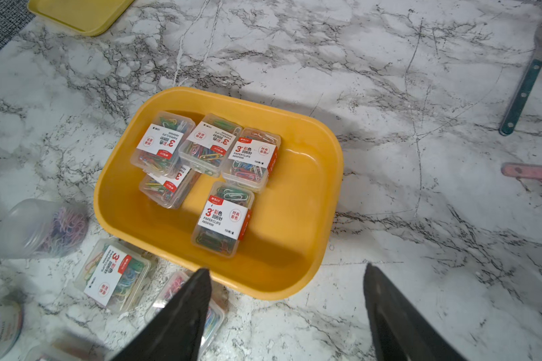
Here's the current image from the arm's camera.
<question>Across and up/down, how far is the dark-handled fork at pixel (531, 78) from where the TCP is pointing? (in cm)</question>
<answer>right by 31.5 cm and up by 4.0 cm</answer>
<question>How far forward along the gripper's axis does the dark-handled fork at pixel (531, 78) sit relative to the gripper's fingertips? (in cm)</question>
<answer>24.3 cm</answer>
